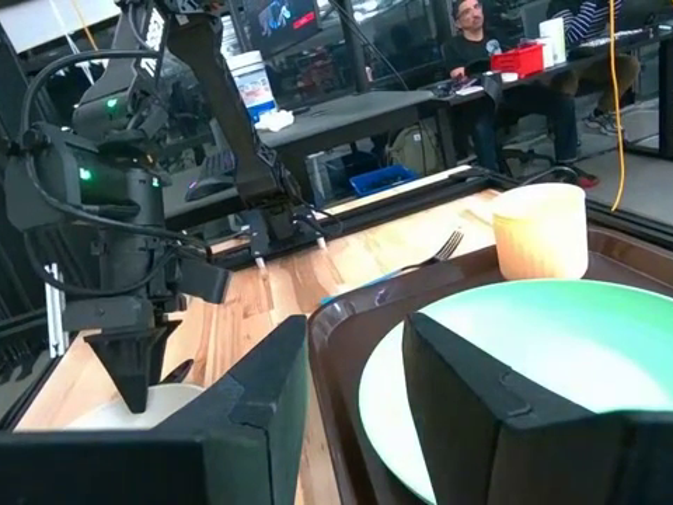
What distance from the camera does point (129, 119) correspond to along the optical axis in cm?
37.9

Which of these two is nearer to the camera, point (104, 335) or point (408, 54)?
point (104, 335)

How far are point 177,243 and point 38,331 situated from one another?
0.52m

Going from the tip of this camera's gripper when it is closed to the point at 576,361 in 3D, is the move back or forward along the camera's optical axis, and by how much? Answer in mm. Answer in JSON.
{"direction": "forward", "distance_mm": 243}

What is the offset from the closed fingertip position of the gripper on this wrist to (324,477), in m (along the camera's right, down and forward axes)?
(-0.013, 0.142, 0.211)

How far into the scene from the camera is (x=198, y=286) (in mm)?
414

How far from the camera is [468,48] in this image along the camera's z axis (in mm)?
2955

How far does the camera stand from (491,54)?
264.2cm

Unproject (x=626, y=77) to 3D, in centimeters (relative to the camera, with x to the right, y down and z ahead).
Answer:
(171.3, -103.8, 277.5)

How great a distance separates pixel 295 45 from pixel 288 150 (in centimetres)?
30.9

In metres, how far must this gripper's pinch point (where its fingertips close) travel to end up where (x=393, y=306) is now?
0.40

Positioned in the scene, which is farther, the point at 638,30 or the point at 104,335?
the point at 638,30

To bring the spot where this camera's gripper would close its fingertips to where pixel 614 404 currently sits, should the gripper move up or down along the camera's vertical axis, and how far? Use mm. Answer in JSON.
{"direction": "down", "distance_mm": 83}

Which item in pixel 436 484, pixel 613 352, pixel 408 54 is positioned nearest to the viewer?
pixel 436 484

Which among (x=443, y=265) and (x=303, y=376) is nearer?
(x=303, y=376)

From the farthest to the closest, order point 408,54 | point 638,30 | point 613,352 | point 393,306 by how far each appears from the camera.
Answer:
point 408,54 > point 638,30 > point 393,306 > point 613,352

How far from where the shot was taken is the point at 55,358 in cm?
64.0

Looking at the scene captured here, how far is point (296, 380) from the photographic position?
80 millimetres

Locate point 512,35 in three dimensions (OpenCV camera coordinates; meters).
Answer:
(1.145, -1.418, 3.018)

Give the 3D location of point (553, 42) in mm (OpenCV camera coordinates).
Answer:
(1126, -1096, 2421)

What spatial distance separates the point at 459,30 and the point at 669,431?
3.44 m

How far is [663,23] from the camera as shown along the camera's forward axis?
8.812ft

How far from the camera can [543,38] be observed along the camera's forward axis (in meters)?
2.42

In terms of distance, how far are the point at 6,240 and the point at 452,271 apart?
9.757 ft

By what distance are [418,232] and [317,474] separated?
447 mm

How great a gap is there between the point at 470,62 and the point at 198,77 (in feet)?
8.81

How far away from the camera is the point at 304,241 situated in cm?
75.6
